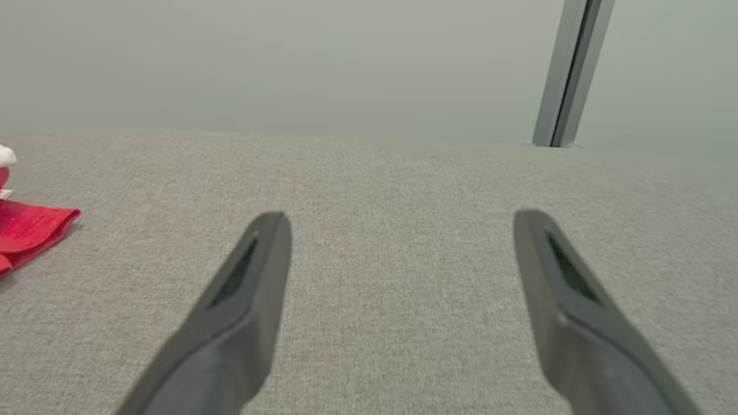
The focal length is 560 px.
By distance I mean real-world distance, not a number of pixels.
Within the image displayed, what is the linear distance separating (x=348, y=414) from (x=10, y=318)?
162mm

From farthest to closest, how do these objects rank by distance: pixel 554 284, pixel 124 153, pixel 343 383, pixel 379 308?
1. pixel 124 153
2. pixel 379 308
3. pixel 343 383
4. pixel 554 284

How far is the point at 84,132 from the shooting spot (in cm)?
45.9

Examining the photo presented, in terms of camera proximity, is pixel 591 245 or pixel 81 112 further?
pixel 81 112

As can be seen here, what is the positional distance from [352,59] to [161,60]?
0.792 feet

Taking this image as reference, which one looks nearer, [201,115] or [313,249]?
[313,249]

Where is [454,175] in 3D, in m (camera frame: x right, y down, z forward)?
(0.063, -0.023, 0.408)

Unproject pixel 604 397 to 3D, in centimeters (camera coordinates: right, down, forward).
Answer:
(2.9, 2.3, 6.6)

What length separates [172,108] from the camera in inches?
29.87

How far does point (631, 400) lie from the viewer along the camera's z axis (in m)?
0.06

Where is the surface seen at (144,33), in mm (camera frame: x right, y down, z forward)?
(-275, -216, 707)

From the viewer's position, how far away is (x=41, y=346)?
25.2cm

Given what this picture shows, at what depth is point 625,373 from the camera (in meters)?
0.07

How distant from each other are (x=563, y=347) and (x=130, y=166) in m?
0.38

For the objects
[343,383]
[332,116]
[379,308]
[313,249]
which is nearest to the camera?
[343,383]

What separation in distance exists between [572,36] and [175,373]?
75.1cm

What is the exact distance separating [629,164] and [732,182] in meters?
0.08

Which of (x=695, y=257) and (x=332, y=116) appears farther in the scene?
(x=332, y=116)

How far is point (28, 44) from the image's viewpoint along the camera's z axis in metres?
0.71

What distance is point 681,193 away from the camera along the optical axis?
1.339 feet

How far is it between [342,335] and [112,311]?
0.353 ft

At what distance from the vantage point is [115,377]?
0.787ft

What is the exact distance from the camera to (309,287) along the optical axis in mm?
290
